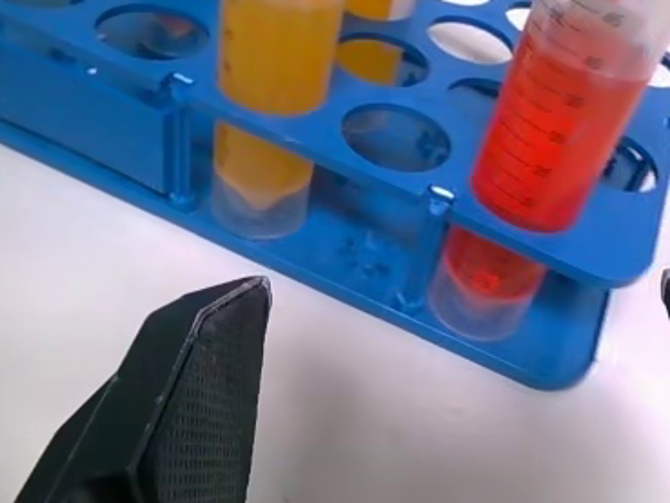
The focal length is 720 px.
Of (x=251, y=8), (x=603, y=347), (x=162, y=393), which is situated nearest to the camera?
(x=162, y=393)

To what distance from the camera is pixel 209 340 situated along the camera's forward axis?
8.2 centimetres

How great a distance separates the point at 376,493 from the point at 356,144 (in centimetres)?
9.1

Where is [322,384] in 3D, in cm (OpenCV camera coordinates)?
(-0.3, 3.3, 18.1)

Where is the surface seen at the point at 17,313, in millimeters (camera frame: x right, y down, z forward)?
(-76, 15, 182)

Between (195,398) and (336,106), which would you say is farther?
(336,106)

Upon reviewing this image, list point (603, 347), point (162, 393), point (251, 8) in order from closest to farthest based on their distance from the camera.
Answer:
point (162, 393), point (251, 8), point (603, 347)

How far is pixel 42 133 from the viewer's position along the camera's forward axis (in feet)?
0.697

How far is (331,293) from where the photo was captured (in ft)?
0.657

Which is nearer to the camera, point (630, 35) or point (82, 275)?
point (630, 35)

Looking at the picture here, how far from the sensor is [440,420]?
7.06 inches

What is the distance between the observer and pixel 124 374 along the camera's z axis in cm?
7.4

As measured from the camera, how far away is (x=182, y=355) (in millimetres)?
76

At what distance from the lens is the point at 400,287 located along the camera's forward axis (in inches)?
7.64

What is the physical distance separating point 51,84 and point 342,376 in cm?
10.8

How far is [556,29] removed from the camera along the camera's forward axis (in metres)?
0.138

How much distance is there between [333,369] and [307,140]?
0.058 m

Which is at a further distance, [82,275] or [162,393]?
[82,275]

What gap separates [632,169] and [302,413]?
0.116m

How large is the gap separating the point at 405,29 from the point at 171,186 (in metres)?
0.086

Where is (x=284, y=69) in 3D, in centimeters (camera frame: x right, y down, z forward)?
(-1.1, -4.2, 17.4)

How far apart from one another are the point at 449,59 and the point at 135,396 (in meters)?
0.172

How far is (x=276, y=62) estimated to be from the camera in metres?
0.172
